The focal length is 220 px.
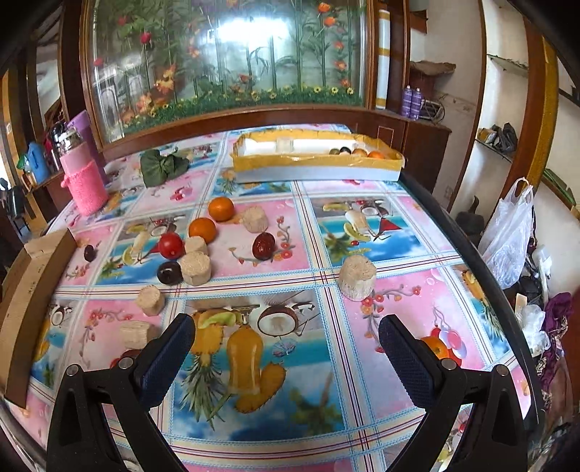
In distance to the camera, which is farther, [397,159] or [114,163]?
[114,163]

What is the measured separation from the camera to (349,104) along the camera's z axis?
3.731 ft

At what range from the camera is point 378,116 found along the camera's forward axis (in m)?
1.129

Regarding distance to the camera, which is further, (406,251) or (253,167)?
(253,167)

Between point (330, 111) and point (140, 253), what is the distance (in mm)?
1295

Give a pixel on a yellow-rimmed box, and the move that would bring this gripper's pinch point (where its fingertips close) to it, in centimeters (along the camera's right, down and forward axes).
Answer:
[317,155], offset (4.6, -18.0, 18.5)

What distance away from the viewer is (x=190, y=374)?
0.143 metres

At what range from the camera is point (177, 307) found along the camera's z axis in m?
0.188

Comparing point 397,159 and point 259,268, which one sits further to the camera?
point 397,159

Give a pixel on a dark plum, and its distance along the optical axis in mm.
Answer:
(169,272), 198 mm

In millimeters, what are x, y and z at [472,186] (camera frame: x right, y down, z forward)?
(1075, -369, 914)

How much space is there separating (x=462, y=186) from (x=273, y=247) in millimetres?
1269

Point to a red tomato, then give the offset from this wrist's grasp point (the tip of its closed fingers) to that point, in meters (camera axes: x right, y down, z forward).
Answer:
(170, 245), offset (-0.127, -0.042, 0.091)

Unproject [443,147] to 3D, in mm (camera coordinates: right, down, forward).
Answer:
(1104, -726, 1155)

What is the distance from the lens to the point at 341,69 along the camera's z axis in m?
1.018

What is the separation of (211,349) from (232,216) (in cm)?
17.7

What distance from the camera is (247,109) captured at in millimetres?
1078

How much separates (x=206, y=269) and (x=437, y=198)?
174.8cm

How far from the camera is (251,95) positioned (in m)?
1.074

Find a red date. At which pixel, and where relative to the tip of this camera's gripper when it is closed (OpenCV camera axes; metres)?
[264, 245], offset (-0.024, -0.041, 0.094)

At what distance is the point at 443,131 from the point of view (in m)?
1.068

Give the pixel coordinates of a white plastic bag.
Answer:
(508,232)
